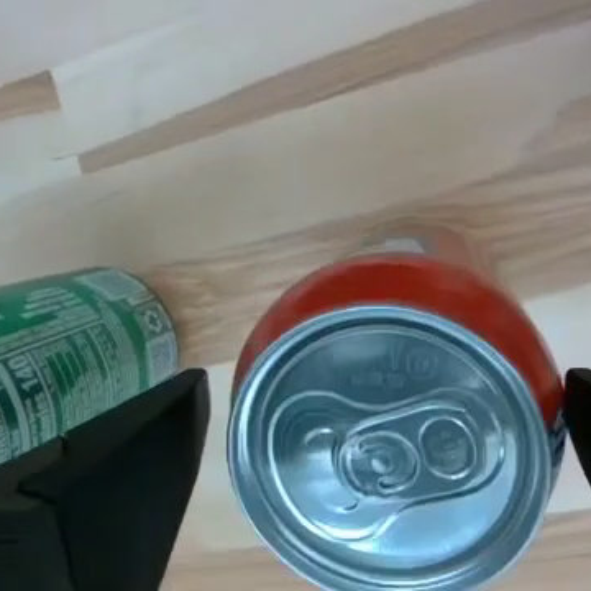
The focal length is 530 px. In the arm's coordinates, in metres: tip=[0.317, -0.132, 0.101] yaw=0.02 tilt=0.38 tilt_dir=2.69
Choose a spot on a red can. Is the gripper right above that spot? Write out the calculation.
Red can: pixel (394, 430)
Where the gripper would land: (387, 394)
Gap right in the image: about 0.007 m
Gap up in the image: about 0.002 m
Image right, in the arm's axes = (cos(yaw), sin(yaw)) = (cos(0.02), sin(0.02)) = (1.000, 0.020)
Image up, in the arm's axes = (-sin(yaw), cos(yaw)) = (-0.020, 1.000)
Move = gap right * image right + gap up * image up = 0.007 * (1.000, 0.020) + 0.002 * (-0.020, 1.000) = (0.007, 0.002) m
New position = tip + move = (0.317, -0.132) + (0.007, 0.002) = (0.324, -0.130) m
Distance to move = sqrt(0.007^2 + 0.002^2) = 0.007 m
Lined up (within 0.02 m)? 0.007 < 0.02, so yes
